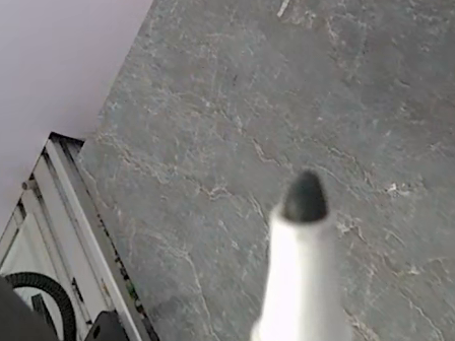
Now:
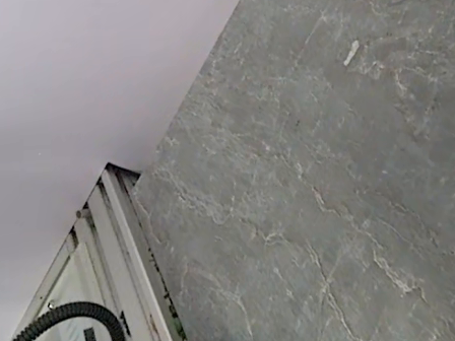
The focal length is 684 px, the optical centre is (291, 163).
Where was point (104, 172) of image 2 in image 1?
[48, 141]
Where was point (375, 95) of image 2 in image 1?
[308, 44]
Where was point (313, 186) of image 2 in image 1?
[253, 138]
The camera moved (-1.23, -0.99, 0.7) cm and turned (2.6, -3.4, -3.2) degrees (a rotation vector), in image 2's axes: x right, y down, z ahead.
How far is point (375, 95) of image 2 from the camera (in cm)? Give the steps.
Same point in image 1: (308, 44)
Lens distortion: small, but non-square pixels can throw off triangulation
Depth: about 42.7 cm
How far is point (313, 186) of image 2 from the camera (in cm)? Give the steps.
Same point in image 1: (253, 138)
Lens distortion: small
With the camera's turn undone = (253, 138) rotated by (-2.6, 3.4, 3.2) degrees = (294, 168)
Disparity in x = 294 - 313 = -19 px
Pixels from centre = 294 - 291 = 3 px
Depth = (focal length * move right - pixels from centre * move ahead) / disparity = (684 * (-1.23) - 3 * 0.7) / (-19) = (-841.32 - 2.1) / (-19) = -843.42 / (-19) = 44.4 cm
